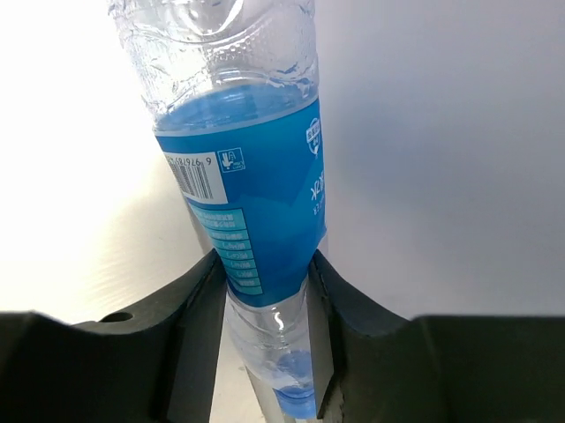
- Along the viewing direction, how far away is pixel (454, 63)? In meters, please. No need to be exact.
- The distance from the camera to pixel (454, 63) is 0.24m.
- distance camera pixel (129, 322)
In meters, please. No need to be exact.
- Relative to the camera, pixel (129, 322) sits at a depth of 0.07m.
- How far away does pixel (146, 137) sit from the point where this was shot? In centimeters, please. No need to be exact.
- The range from the camera to pixel (146, 137) is 22cm.
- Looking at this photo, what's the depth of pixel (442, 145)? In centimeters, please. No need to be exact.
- Pixel (442, 145) lies at roughly 25cm from the camera.
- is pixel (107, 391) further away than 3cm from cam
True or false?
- True.
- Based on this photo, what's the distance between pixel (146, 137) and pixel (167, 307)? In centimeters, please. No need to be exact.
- The real-world distance between pixel (146, 137) and pixel (167, 307) is approximately 17cm.
